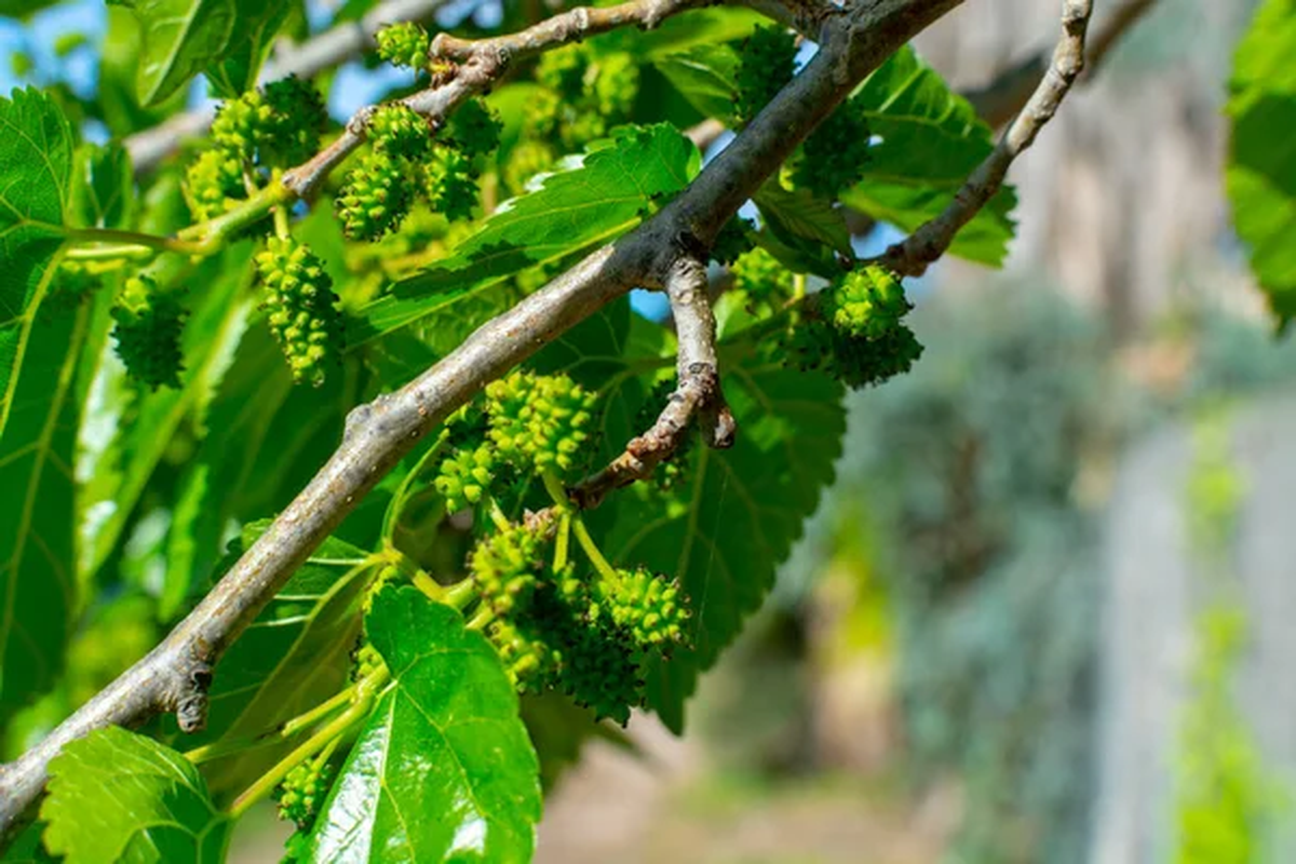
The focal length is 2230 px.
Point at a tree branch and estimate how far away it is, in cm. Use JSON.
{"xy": [685, 396], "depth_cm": 28.6}
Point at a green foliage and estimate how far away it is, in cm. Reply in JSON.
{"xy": [545, 225], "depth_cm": 31.9}
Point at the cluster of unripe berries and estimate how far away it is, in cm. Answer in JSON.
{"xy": [573, 621], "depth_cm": 28.6}
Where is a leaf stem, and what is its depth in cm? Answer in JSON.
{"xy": [314, 744], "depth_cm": 29.4}
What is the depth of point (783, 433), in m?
0.37
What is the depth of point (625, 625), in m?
0.29
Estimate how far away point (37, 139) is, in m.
0.33
